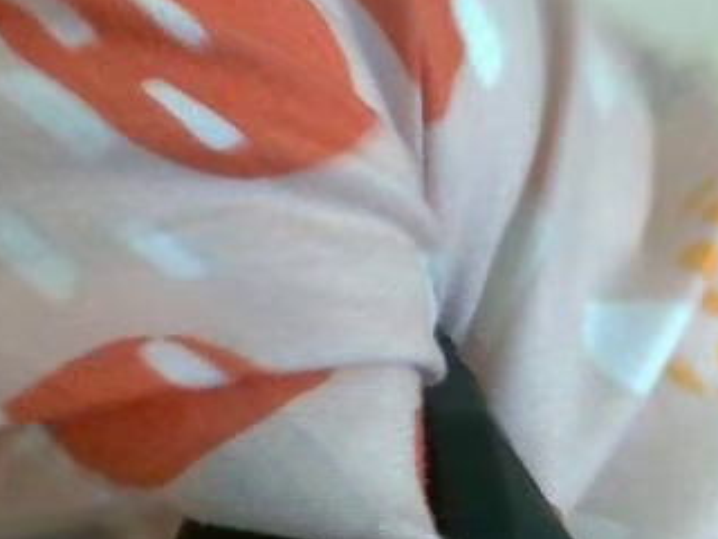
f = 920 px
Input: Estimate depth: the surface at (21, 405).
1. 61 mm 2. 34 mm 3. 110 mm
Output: 1
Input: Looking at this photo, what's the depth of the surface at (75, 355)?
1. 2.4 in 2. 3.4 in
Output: 1
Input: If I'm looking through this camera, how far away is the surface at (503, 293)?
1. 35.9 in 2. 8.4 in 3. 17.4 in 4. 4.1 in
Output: 4
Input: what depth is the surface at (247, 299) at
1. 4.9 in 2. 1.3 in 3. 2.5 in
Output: 3
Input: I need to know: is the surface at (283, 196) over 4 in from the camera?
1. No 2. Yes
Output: 1
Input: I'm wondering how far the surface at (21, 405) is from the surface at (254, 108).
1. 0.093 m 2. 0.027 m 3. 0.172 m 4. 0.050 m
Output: 2
